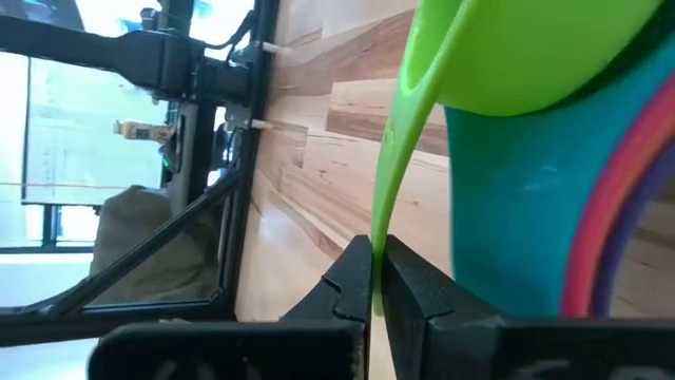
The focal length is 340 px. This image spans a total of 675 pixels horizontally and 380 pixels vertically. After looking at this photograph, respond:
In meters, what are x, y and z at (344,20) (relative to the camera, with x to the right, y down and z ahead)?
(0.000, -0.152, 0.306)

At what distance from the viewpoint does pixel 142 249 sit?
0.483m

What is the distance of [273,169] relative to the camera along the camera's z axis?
0.446 meters

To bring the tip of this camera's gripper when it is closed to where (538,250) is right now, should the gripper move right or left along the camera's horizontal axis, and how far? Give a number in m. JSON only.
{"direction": "right", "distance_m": 0.065}

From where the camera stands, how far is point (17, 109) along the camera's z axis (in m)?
2.352

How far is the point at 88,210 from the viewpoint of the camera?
2.738 metres

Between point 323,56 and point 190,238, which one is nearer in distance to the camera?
point 323,56

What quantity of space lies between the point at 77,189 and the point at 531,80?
10.724 feet

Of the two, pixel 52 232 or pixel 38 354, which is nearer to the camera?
pixel 38 354

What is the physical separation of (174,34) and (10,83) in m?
2.839

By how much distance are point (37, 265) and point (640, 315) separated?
355.0 centimetres

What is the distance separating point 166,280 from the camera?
3.961ft

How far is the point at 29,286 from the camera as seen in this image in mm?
2526

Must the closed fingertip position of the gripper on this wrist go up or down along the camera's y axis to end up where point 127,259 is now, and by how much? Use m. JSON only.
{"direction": "down", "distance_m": 0.078}

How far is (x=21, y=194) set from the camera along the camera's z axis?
2469mm

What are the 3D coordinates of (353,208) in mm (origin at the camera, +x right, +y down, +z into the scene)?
(8, 14, 268)

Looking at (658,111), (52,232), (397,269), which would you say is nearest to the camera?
(397,269)

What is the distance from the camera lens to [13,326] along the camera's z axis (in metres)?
0.431

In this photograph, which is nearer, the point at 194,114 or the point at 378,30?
the point at 378,30

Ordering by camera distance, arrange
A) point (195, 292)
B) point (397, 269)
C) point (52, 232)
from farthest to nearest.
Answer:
point (52, 232) → point (195, 292) → point (397, 269)

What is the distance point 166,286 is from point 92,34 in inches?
39.43

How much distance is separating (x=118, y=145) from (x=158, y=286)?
196.7 centimetres

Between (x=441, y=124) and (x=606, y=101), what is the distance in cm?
8.6

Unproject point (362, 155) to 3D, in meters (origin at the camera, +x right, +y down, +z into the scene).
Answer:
(0.014, -0.027, 0.263)

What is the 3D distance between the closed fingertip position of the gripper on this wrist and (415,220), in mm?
102

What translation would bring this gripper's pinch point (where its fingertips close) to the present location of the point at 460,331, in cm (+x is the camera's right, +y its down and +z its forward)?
(0.6, 0.2, -6.0)

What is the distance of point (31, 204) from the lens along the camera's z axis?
2542 millimetres
